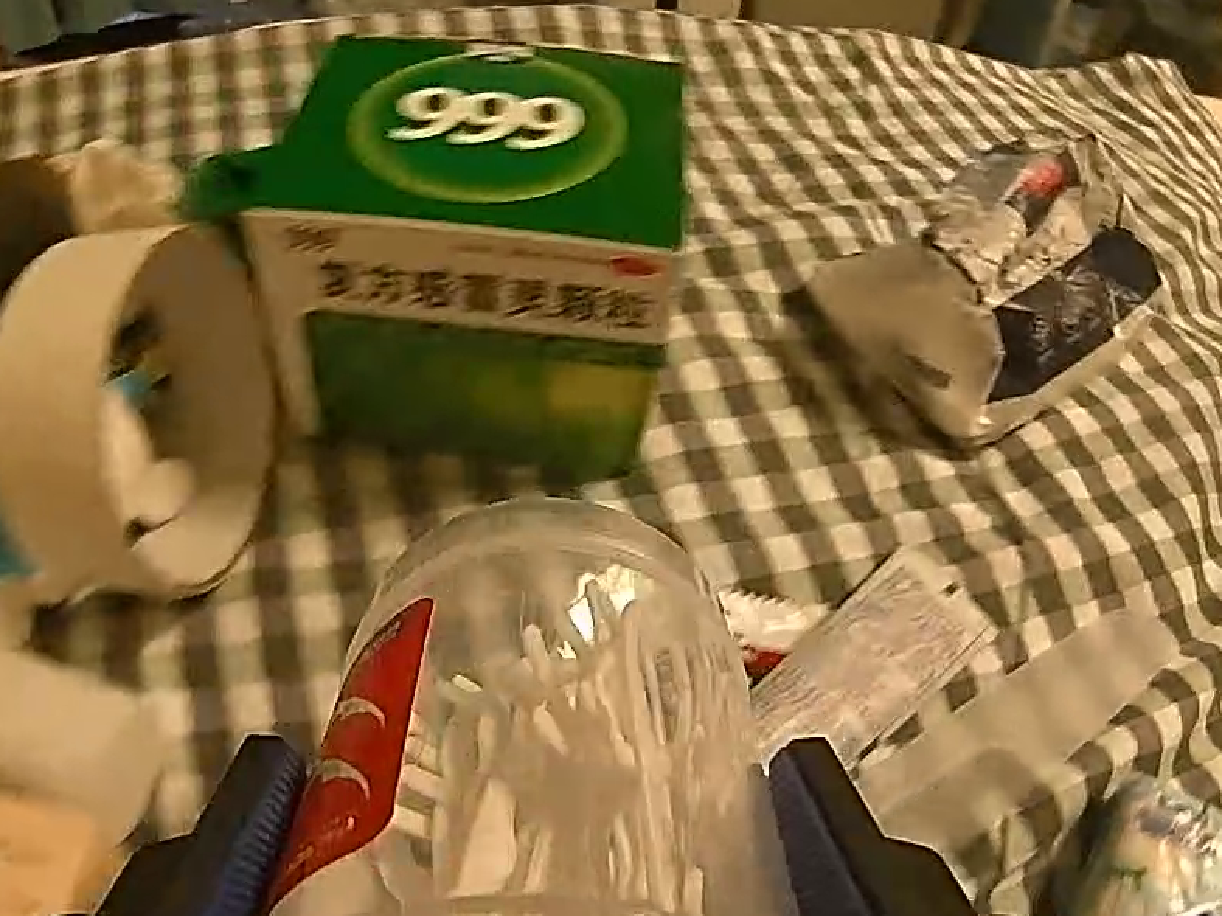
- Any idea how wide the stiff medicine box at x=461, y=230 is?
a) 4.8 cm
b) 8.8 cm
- b
